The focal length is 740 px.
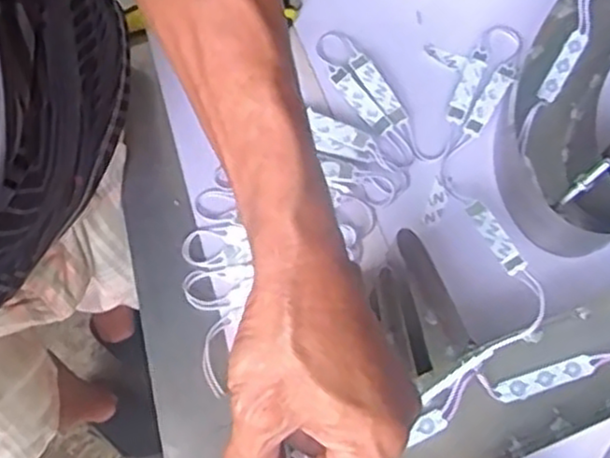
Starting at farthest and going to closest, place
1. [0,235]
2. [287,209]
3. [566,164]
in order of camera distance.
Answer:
[566,164] → [0,235] → [287,209]

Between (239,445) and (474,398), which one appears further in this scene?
(474,398)

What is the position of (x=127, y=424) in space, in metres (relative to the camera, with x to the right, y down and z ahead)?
(-0.277, 0.305, 1.143)

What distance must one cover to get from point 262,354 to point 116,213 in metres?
0.245

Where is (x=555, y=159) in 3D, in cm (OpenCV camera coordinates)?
(16.8, -4.7, 50.4)

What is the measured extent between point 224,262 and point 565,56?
0.908 feet

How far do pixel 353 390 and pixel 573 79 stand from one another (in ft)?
1.064

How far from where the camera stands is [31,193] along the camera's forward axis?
0.340 m

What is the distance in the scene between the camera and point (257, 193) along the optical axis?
0.301 metres

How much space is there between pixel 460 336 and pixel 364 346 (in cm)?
17.3

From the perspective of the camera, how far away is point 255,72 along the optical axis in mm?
299

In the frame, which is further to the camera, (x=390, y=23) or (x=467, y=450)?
(x=390, y=23)

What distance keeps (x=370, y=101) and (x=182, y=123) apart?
0.427 ft

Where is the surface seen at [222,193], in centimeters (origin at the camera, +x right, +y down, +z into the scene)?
(-5.5, -2.4, 49.4)

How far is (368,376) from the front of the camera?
29.7 cm

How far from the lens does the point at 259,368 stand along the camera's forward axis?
11.75 inches

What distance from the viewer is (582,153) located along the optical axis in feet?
1.632

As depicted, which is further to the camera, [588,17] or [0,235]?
[588,17]

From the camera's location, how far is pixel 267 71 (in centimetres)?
29.8

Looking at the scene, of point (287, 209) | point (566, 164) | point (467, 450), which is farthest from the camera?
point (566, 164)

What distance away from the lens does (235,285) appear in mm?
473

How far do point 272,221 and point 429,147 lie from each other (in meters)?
0.230

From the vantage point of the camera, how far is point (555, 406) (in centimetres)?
45.1
